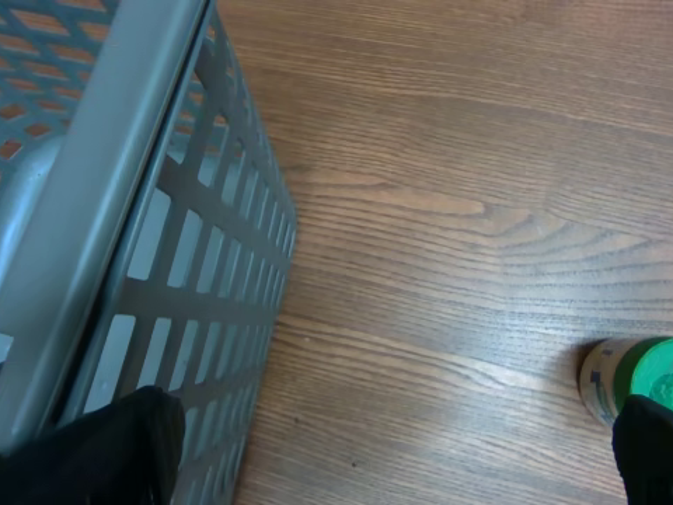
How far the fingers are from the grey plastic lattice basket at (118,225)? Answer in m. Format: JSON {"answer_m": 0.06}
